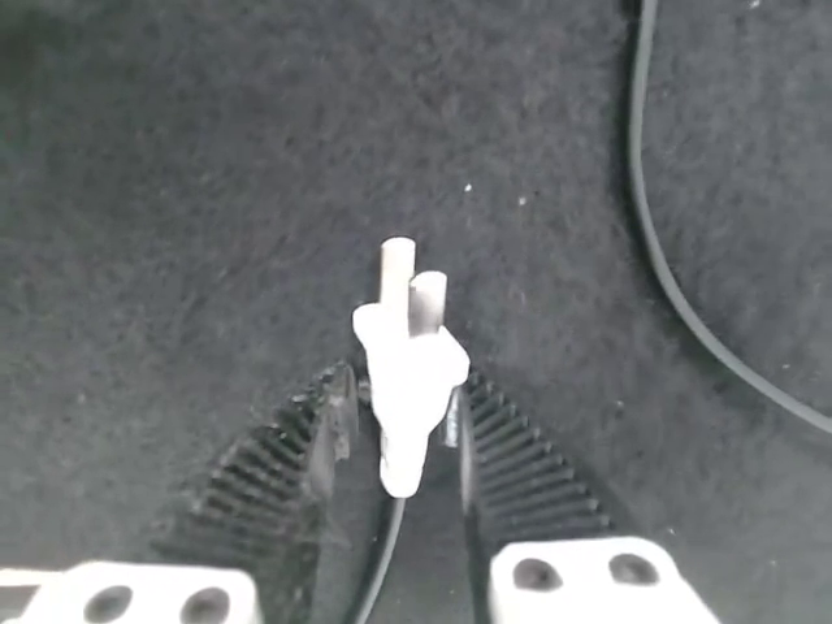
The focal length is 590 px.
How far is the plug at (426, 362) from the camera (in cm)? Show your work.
Actual size: about 2.0 cm
Edge pixels: (367, 374), (467, 355)
Size in the image = sqrt((467 - 367)^2 + (374 - 355)^2) = 102 px
Depth = focal length * actual size / size in the image = 590 * 2.0 / 102 = 11.6 cm
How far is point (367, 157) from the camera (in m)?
0.105
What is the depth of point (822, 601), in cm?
15.4
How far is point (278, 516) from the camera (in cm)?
8.6
